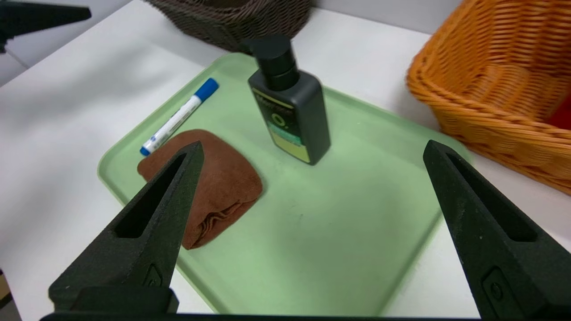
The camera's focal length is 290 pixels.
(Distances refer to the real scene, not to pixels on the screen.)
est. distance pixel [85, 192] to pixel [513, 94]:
0.524 m
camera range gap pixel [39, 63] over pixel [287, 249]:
0.339 m
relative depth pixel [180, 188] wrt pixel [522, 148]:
-0.139 m
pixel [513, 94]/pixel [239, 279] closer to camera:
Pixel [239, 279]
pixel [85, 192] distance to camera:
0.374 m
